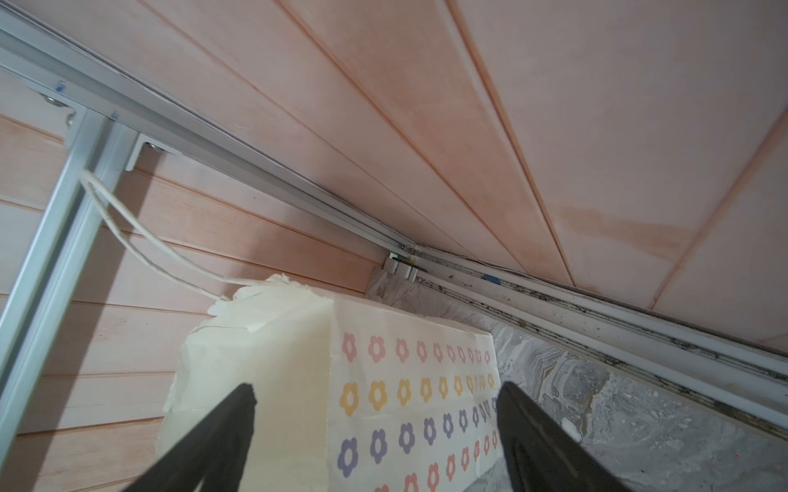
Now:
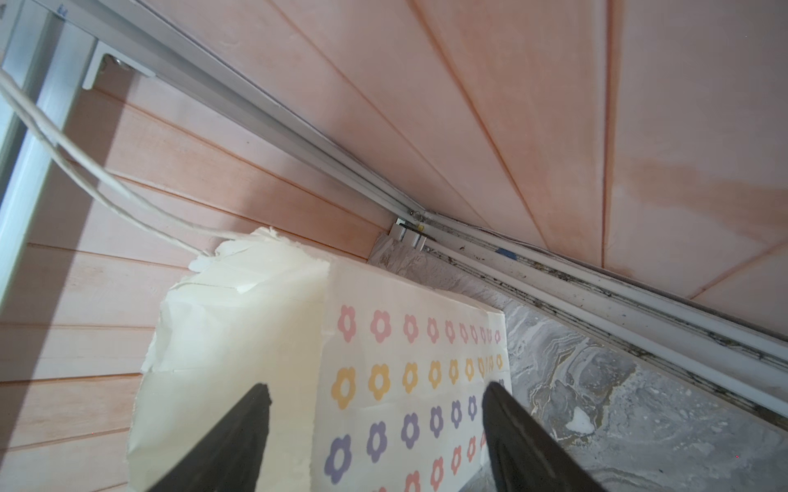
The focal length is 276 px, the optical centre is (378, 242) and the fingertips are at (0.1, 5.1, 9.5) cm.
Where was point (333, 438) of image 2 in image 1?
[343, 439]
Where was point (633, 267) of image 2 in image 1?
[597, 285]
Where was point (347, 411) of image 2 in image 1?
[353, 418]
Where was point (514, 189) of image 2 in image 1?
[484, 226]
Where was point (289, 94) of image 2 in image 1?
[290, 158]
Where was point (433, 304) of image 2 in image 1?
[421, 329]
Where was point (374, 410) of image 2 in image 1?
[374, 419]
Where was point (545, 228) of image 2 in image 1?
[518, 255]
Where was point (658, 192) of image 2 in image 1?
[583, 227]
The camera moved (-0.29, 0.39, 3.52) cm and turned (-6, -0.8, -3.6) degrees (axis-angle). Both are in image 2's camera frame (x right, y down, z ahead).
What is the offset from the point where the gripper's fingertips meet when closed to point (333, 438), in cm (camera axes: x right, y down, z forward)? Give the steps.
Match in image 1: (343, 439)
Lens distortion: small, but non-square pixels can throw off triangulation
Depth by eye: about 9.8 cm
Right of the camera: about -1.6 cm
Down from the camera: about 6.5 cm
Offset = (right, down, depth) - fingertips = (-1.6, 6.5, 9.8) - (0.1, 5.1, 9.5) = (-1.7, 1.4, 0.3) cm
Between the fingers? maybe
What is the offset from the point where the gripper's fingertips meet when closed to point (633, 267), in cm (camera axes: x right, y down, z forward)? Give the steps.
Match in image 1: (597, 285)
Lens distortion: small
Corrected for the turn = (597, 285) rotated by (6, 0.8, 3.6) degrees = (598, 270)
Disparity in x = 598 - 633 = -35 px
Pixels from centre = 598 - 378 = 220 px
Depth = (focal length * move right - pixels from centre * move ahead) / disparity = (276 * (-0.29) - 220 * 3.52) / (-35) = (-80.04 - 774.4) / (-35) = -854.44 / (-35) = 24.4 cm
Right of the camera: about 22.8 cm
Down from the camera: about 2.1 cm
Offset = (right, down, depth) - fingertips = (22.8, 2.1, 24.4) - (0.1, 5.1, 9.5) = (22.7, -3.0, 14.9) cm
Between the fingers? no
